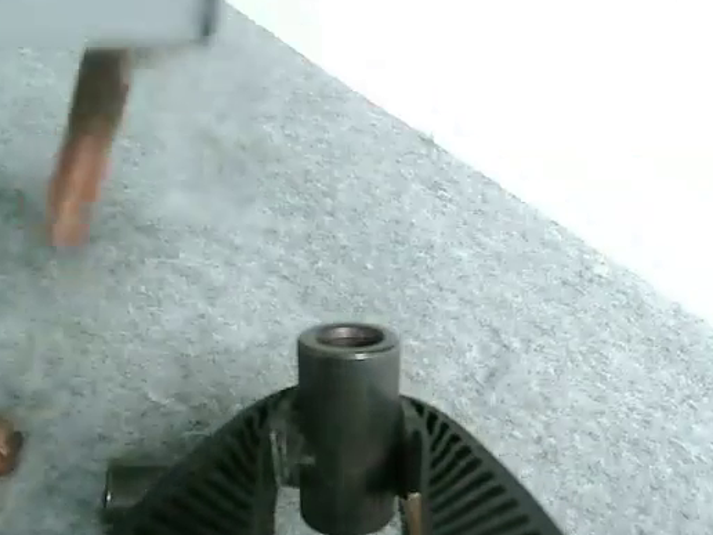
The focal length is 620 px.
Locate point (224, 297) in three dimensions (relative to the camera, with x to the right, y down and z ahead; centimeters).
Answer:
(-5.5, 1.3, 26.2)

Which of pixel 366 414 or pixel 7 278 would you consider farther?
pixel 7 278

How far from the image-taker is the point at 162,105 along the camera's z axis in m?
0.37

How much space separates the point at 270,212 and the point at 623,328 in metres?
0.21

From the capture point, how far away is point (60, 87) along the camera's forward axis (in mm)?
345

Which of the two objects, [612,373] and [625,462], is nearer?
[625,462]

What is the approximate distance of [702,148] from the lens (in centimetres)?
37.7

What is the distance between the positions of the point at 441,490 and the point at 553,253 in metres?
0.33

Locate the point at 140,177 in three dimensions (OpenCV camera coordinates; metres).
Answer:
(-0.104, -0.043, 0.308)

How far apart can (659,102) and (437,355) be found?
230 mm

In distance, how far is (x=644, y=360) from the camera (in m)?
0.34

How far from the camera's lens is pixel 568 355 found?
0.32 metres

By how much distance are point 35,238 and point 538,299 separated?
0.824 feet

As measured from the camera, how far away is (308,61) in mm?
504

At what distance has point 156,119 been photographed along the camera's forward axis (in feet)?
1.16

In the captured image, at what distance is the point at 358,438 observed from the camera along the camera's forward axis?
0.11m

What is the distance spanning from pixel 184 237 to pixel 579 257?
256 millimetres

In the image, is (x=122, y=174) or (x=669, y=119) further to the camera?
(x=669, y=119)

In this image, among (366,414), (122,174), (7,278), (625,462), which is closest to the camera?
(366,414)

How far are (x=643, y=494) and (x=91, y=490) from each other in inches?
8.47

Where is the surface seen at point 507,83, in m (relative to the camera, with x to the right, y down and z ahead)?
(0.105, -0.127, 0.433)

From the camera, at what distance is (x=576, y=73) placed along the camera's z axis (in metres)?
0.41

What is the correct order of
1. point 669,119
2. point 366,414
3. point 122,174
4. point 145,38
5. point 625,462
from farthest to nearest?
point 669,119, point 122,174, point 625,462, point 366,414, point 145,38
